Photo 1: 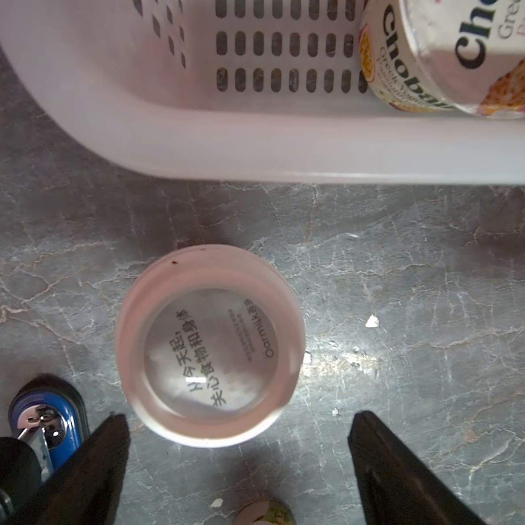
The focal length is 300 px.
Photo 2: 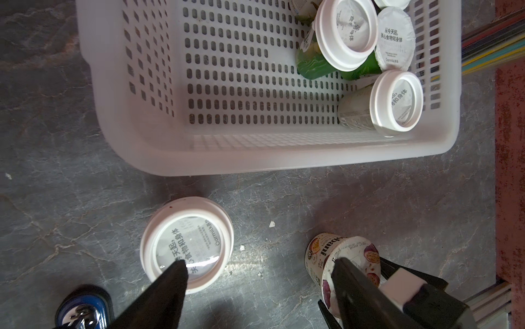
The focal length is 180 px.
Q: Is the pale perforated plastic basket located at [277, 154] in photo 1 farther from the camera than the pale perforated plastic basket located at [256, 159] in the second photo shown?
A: No.
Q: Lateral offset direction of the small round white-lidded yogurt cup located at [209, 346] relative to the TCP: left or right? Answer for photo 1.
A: Left.
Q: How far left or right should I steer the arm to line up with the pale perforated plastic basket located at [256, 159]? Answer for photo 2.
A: Left 0.003 metres.
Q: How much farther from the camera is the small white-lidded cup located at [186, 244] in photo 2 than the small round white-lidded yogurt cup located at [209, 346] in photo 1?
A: 0.039 metres.
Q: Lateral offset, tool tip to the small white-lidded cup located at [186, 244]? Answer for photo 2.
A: Left 0.062 metres.
